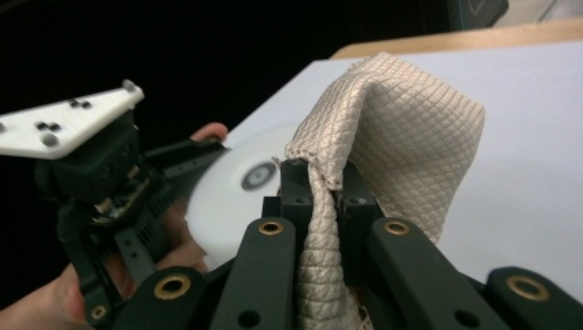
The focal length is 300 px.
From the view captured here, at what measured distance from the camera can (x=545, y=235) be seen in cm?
18.0

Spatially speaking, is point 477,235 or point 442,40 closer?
point 477,235

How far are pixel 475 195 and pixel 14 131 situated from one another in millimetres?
280

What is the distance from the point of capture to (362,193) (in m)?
0.081

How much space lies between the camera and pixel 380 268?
67 mm

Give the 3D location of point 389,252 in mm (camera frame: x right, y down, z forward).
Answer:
(21, 18, 63)

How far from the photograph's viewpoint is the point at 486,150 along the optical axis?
9.71 inches

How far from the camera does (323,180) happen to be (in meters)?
0.087

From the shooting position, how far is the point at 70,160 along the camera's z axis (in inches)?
5.55

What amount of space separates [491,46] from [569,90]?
17.1 cm

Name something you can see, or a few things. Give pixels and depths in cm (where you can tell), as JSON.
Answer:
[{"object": "cloth", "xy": [404, 131], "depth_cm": 10.2}, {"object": "cylinder", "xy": [230, 200]}]

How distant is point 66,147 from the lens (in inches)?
5.08

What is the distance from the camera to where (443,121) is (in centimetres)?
10.0

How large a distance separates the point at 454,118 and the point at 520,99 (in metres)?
0.234

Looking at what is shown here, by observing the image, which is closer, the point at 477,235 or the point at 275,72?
the point at 477,235

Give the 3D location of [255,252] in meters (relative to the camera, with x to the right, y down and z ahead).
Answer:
(-0.008, 0.019, 0.063)

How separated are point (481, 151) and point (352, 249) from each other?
22.4cm
